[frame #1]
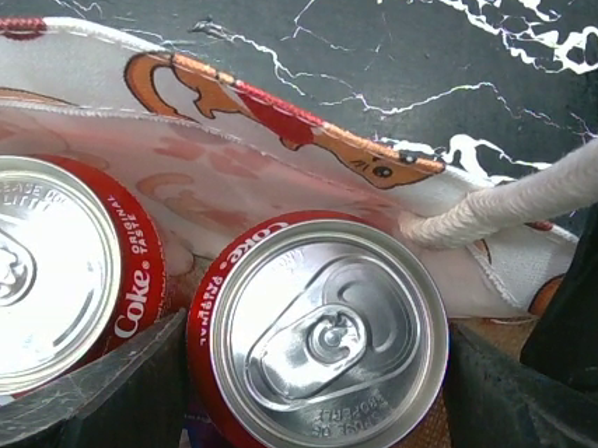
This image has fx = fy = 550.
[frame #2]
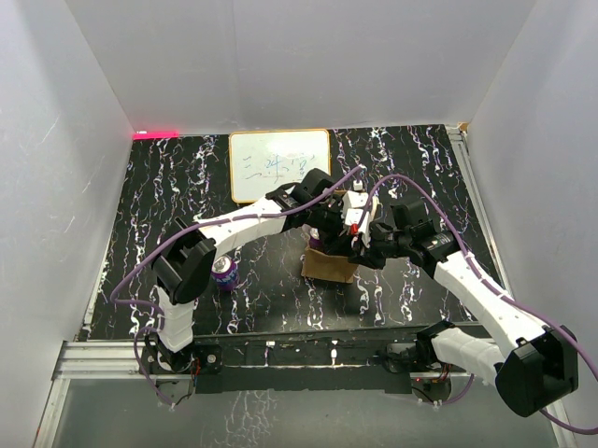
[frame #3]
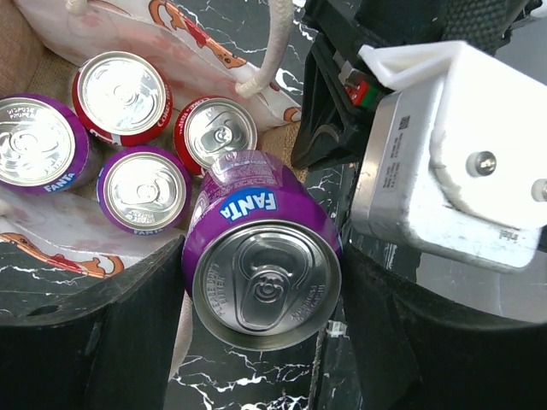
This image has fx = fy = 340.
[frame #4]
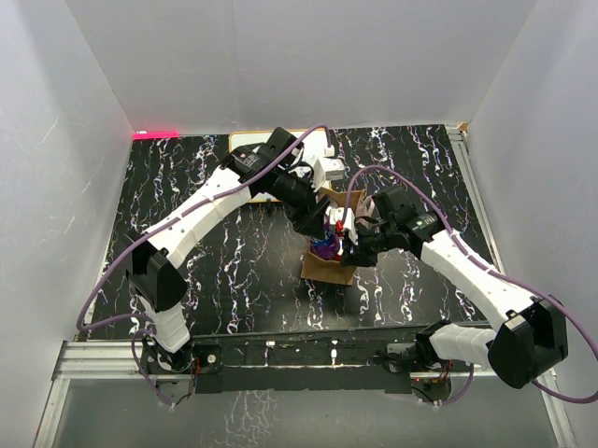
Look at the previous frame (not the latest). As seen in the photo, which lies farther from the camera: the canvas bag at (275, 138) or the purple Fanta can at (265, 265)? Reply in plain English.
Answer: The canvas bag, I'd say.
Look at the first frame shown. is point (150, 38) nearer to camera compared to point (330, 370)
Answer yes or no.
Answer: No.
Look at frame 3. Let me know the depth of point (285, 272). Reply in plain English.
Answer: Somewhere near 11.8 cm.
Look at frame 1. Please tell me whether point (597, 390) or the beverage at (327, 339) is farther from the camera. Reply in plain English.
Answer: The beverage at (327, 339) sits farther back.
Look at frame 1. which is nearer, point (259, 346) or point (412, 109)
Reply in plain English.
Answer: Point (259, 346), it seems.
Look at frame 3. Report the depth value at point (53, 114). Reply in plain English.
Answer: Point (53, 114) sits about 20.8 cm away.
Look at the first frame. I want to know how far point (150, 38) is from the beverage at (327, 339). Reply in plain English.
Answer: About 18.5 cm.
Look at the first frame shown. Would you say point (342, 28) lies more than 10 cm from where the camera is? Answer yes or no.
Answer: Yes.
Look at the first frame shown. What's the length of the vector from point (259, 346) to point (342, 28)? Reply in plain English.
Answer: I'd say 19.0 cm.
